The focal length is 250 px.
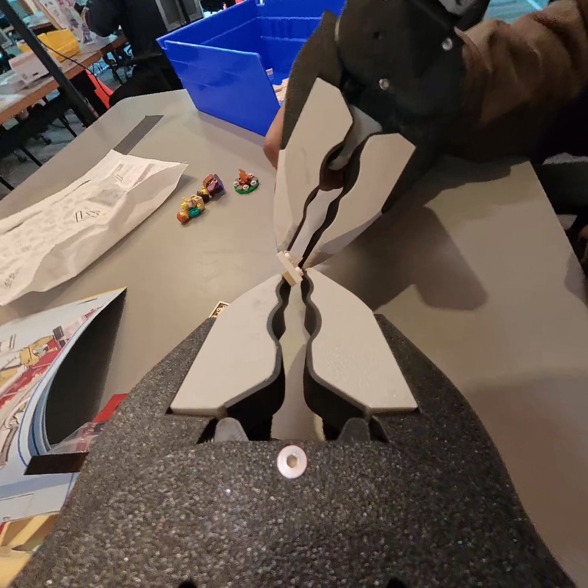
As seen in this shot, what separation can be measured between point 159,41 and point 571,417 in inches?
26.02

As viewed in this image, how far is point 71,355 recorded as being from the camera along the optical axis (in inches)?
8.81

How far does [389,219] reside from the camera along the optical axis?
9.69 inches

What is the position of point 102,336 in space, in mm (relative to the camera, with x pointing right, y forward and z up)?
(-178, 229, -39)

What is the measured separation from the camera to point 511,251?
0.668 feet

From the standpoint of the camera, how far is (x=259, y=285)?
113 millimetres

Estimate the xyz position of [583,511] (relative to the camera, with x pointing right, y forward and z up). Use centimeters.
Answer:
(14.2, 12.1, -10.6)

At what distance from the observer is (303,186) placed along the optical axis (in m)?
0.132

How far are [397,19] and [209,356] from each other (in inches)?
7.35

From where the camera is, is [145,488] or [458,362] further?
[458,362]

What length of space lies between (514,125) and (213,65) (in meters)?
0.373

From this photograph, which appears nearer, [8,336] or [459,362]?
[459,362]

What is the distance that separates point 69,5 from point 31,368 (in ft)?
9.508

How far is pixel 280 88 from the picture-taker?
436 millimetres

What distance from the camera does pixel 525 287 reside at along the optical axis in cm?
18.5

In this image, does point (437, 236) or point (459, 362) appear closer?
point (459, 362)

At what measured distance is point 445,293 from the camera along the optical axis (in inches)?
7.64

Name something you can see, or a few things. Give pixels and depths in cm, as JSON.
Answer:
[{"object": "grey table", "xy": [197, 270], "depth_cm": 25.4}, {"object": "blue bin", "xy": [222, 73], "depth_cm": 33.8}, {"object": "brown sleeve", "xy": [515, 70], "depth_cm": 21.6}, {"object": "white paper bag", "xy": [79, 216], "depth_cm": 33.4}]
